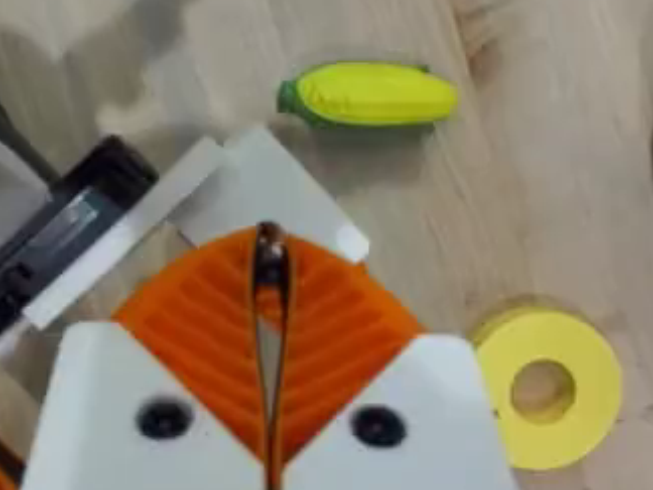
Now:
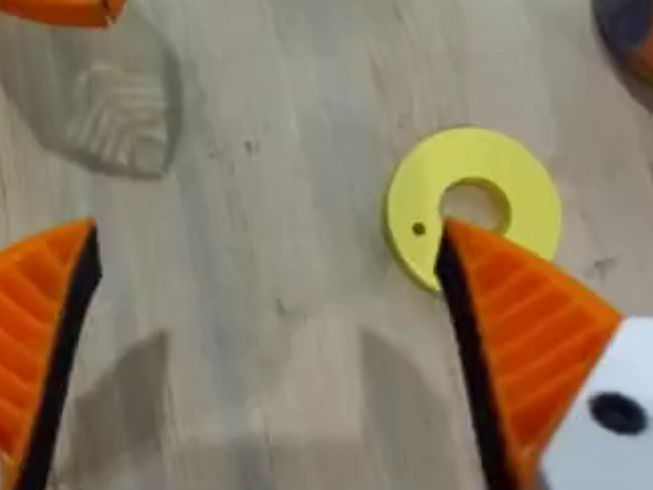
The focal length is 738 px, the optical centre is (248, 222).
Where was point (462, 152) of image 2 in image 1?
[531, 337]
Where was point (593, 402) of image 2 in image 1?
on the gripper
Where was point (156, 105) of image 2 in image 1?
hidden
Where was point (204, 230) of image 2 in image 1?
hidden
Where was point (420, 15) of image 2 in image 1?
[480, 187]
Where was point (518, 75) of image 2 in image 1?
[579, 237]
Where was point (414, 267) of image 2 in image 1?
hidden
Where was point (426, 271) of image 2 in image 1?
[502, 453]
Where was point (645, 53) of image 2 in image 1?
out of view
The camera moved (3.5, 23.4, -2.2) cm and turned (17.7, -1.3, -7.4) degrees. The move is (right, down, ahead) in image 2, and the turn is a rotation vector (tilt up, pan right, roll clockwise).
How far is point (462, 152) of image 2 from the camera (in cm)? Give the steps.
Match in image 1: (531, 337)
Lens distortion: small
With the camera's turn undone = (531, 337) rotated by (-17.7, 1.3, 7.4) degrees = (549, 636)
Shift in y = 636 - 152 = 484 px
Pixels from centre = 636 - 222 = 414 px
Depth = (focal length · move down - pixels from centre · move ahead) / shift = (738 · 23.4 - 414 · (-2.2)) / 484 = (17269.2 - (-910.8)) / 484 = 18180 / 484 = 37.6 cm
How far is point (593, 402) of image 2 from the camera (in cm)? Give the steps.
Match in image 1: it moves with the camera, so can't triangulate
Depth ≈ 12.1 cm
